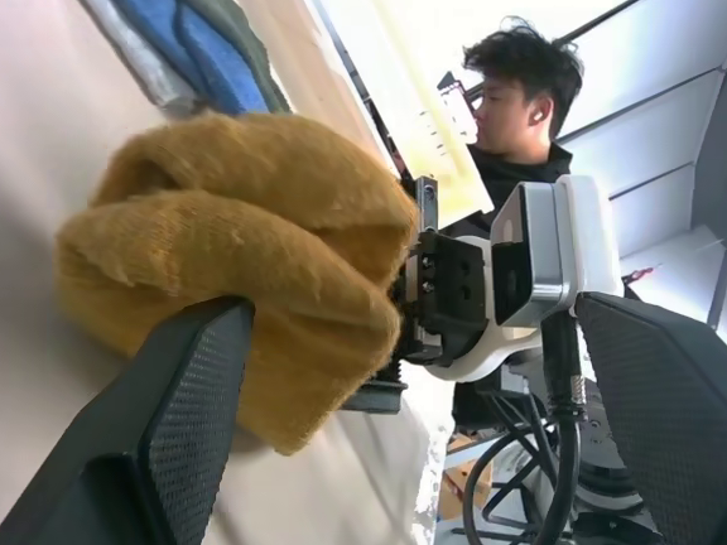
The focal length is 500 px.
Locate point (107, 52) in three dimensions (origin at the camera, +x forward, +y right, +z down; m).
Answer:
(0.217, -0.111, -0.096)

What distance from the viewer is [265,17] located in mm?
476

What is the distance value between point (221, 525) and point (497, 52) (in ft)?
3.30

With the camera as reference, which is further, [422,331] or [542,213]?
[422,331]

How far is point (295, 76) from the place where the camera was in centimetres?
47.9

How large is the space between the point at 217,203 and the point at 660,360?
84 millimetres

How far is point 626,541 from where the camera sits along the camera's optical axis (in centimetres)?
30.2

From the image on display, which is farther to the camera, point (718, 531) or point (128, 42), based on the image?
point (128, 42)

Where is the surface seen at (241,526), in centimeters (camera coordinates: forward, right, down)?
(16.1, -3.9, 8.3)

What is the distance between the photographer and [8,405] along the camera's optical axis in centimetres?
11.5

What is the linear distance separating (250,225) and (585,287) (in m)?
0.10

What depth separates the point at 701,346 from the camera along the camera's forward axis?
6.8cm

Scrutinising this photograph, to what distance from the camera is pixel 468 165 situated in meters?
0.42

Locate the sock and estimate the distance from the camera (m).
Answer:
(237,232), 0.099 m

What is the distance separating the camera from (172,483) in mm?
64

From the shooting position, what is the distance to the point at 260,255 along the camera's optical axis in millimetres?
100

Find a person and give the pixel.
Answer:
(521,107)

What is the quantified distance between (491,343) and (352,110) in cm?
52.2
